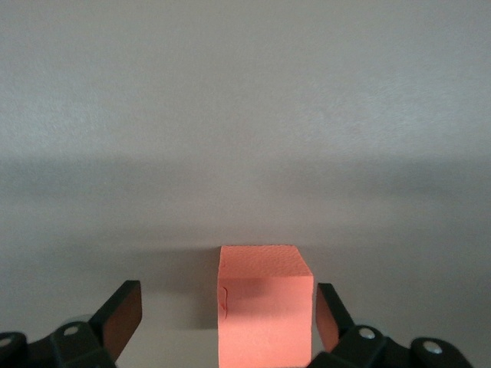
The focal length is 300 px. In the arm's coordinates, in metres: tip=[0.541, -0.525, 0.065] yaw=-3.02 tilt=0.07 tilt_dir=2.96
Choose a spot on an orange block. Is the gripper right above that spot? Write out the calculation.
Orange block: at (265, 303)
Spot straight below the gripper: (229, 289)
Error right in the image ≈ 0.021 m
Error up in the image ≈ -0.009 m
Image right, in the arm's axes = (cos(yaw), sin(yaw)) = (cos(-3.02), sin(-3.02)) = (-0.993, -0.121)
Image up, in the arm's axes = (-sin(yaw), cos(yaw)) = (0.121, -0.993)
Move = error right × image right + error up × image up = 0.021 × (-0.993, -0.121) + (-0.009) × (0.121, -0.993) = (-0.022, 0.006) m
Goal = tip + move = (0.541, -0.525) + (-0.022, 0.006) = (0.519, -0.519) m
Distance to move = √((-0.022)² + 0.006²) = 0.023 m
Lined up (within 0.02 m)? 0.023 ≥ 0.02, so no
